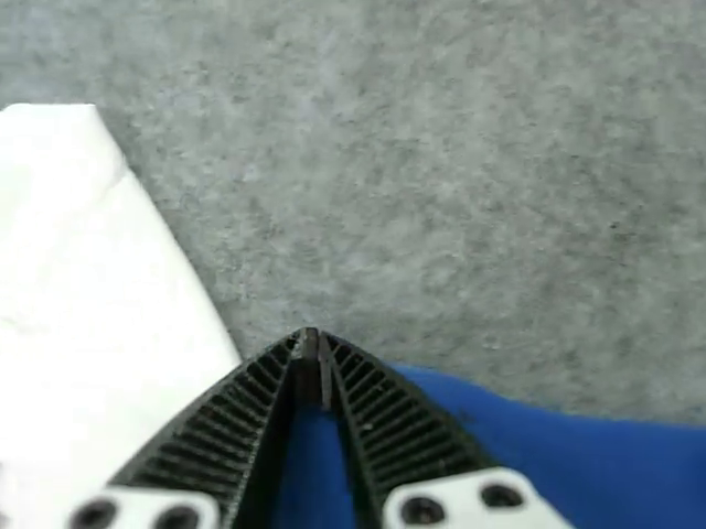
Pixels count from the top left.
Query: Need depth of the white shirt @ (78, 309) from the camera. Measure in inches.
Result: 5.3 inches
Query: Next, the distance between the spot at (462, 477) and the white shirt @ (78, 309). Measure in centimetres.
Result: 10.8 centimetres
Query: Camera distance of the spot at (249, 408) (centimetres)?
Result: 9.9 centimetres
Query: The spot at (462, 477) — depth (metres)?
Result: 0.078 metres
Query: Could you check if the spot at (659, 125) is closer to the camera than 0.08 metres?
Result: no
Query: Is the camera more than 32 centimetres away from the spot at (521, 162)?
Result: no
